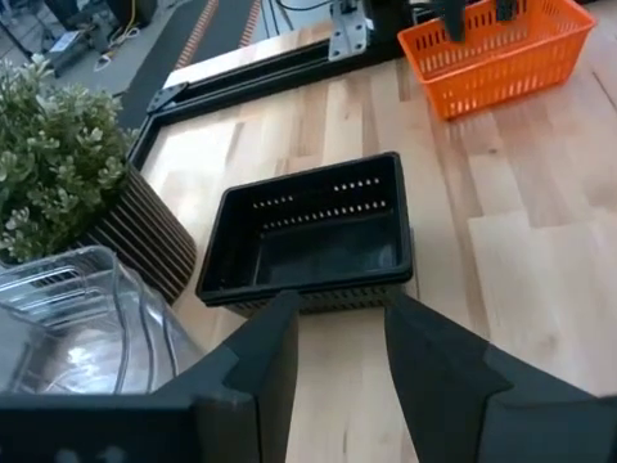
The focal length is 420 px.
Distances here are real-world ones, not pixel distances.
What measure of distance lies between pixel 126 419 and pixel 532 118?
0.437 m

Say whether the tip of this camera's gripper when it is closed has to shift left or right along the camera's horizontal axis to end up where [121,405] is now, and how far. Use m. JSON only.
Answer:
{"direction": "left", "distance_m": 0.025}

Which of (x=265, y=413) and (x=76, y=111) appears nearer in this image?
(x=265, y=413)

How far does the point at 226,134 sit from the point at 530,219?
0.397m

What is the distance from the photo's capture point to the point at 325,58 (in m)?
0.564

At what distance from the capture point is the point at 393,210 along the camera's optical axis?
366 millimetres

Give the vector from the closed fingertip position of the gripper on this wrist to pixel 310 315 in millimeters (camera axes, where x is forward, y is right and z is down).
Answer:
(237, -7, 50)

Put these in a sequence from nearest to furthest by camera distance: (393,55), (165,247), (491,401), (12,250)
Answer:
(491,401) < (12,250) < (165,247) < (393,55)

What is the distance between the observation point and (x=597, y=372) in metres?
0.249

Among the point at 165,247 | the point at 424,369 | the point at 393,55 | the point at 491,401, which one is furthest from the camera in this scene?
the point at 393,55

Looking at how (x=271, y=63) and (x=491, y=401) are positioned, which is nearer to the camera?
(x=491, y=401)

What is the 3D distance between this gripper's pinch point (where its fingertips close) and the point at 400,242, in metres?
0.190

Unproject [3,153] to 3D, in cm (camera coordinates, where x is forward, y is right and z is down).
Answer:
(27.4, -20.4, -5.2)

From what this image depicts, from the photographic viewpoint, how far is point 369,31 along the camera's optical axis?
21.18 inches

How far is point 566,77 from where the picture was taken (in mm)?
397

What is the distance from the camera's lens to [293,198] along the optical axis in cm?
37.5

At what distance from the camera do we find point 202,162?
0.550 metres

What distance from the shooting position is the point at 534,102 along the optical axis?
1.320ft

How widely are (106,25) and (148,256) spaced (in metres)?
3.829

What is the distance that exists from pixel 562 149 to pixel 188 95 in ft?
1.753

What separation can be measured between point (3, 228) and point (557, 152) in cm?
43.4

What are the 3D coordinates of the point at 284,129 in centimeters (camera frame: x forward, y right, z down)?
(53.1, -3.0, -13.0)

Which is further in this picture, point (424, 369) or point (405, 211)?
point (405, 211)

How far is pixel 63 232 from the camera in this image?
0.296 metres

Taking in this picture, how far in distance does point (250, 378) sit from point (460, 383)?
32 mm

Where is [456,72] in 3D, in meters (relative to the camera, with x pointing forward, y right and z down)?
(0.384, 0.137, -0.146)

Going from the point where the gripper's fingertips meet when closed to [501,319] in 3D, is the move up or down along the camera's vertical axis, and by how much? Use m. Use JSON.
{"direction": "down", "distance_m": 0.041}
